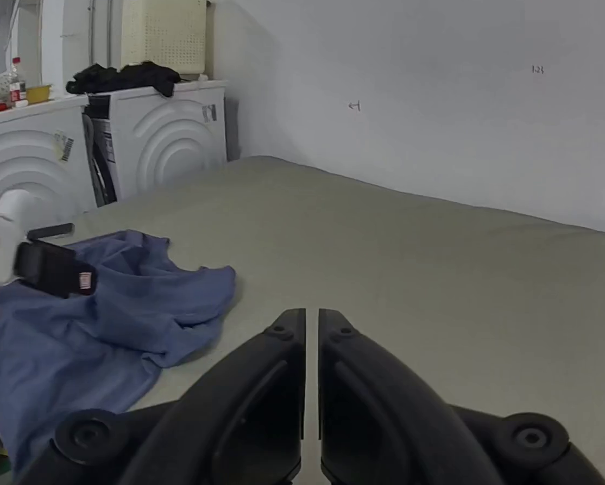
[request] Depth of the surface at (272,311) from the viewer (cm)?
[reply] Around 50.7 centimeters.
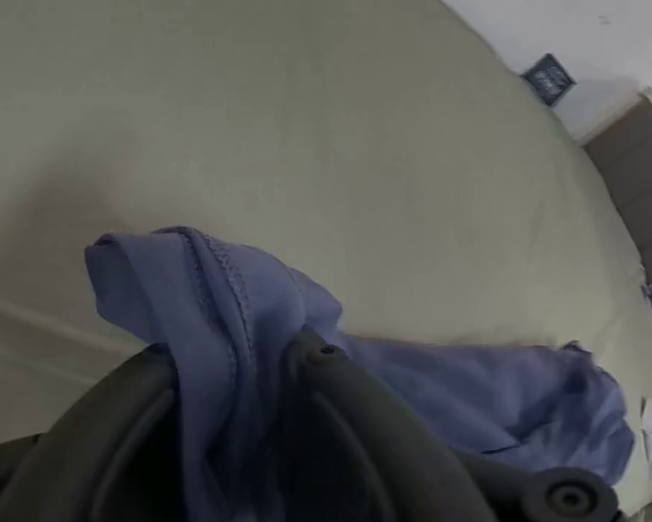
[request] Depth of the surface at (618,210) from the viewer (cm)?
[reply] Around 112.0 centimeters.
